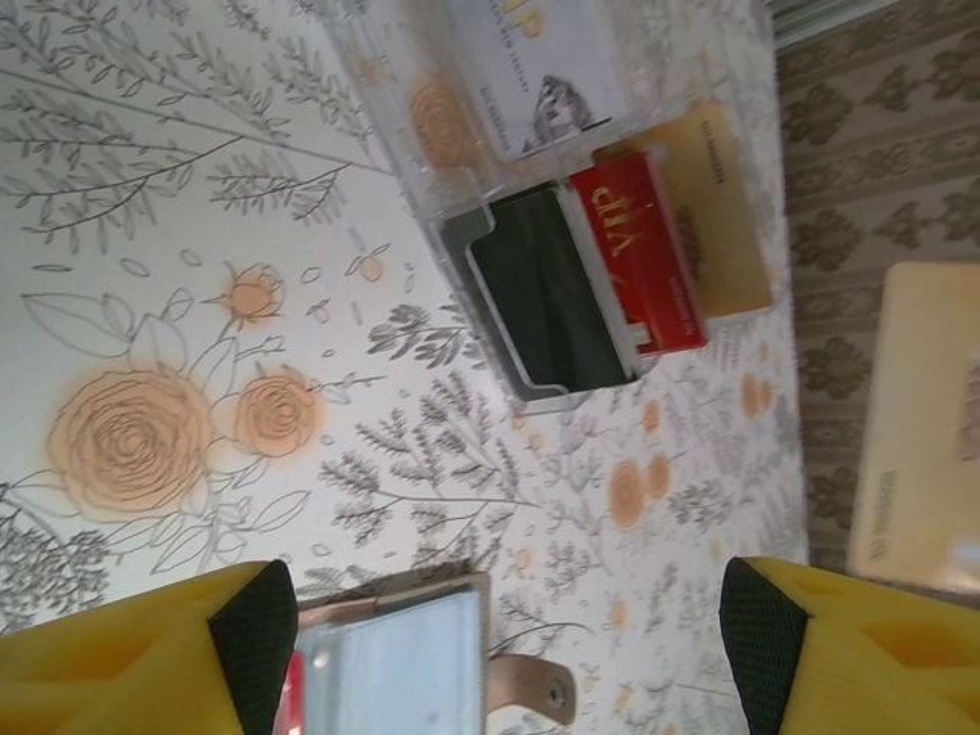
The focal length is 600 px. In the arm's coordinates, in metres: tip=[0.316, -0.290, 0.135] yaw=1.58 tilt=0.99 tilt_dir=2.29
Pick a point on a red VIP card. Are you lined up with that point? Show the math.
Red VIP card: pixel (623, 202)
Where the gripper would land, going straight down: (195, 526)
Error right in the image ≈ 0.131 m
Error up in the image ≈ 0.116 m
Image right, in the arm's axes = (cos(yaw), sin(yaw)) = (cos(1.58), sin(1.58)) = (-0.009, 1.000)
Image up, in the arm's axes = (-sin(yaw), cos(yaw)) = (-1.000, -0.009)
Move = error right × image right + error up × image up = 0.131 × (-0.009, 1.000) + 0.116 × (-1.000, -0.009) = (-0.117, 0.130) m
Goal = tip + move = (0.316, -0.290) + (-0.117, 0.130) = (0.199, -0.160) m
Length of the move = √((-0.117)² + 0.130²) = 0.175 m
Lined up (within 0.02 m)? 0.175 ≥ 0.02, so no
